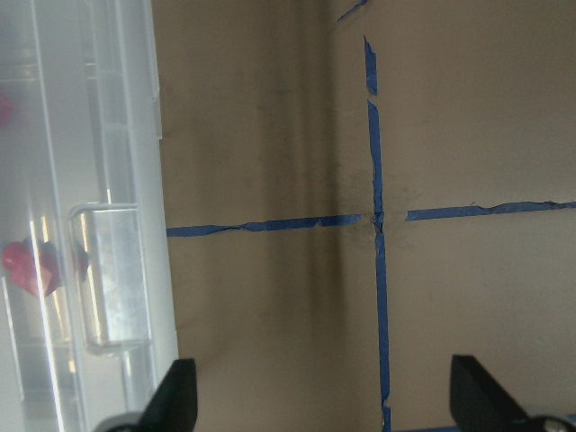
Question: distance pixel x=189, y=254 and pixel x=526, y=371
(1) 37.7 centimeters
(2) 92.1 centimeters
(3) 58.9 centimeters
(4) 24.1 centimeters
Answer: 1

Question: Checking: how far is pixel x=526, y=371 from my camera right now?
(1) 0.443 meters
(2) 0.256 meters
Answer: 1

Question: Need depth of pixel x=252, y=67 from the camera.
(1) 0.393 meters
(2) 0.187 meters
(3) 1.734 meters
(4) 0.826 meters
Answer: 1

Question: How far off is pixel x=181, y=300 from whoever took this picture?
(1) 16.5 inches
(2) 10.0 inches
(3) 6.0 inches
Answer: 1

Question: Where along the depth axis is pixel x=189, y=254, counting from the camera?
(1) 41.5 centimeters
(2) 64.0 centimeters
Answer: 1

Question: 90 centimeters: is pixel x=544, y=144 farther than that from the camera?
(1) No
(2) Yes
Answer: 1

